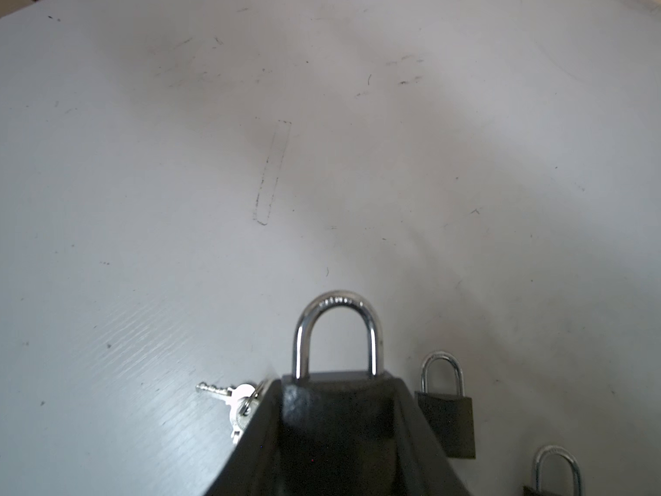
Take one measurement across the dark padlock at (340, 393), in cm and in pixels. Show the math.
True size ≈ 3.2 cm
Opposite edges: (282, 393), (393, 393)
Apparent size = 393 - 282 = 111 px
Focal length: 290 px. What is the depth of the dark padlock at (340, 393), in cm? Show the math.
Depth = focal length * true size / apparent size = 290 * 3.2 / 111 = 8.4 cm
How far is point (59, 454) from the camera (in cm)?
16.8
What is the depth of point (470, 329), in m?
0.191
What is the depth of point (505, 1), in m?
0.305
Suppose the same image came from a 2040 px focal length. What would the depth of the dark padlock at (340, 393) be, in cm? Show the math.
Depth = focal length * true size / apparent size = 2040 * 3.2 / 111 = 58.8 cm
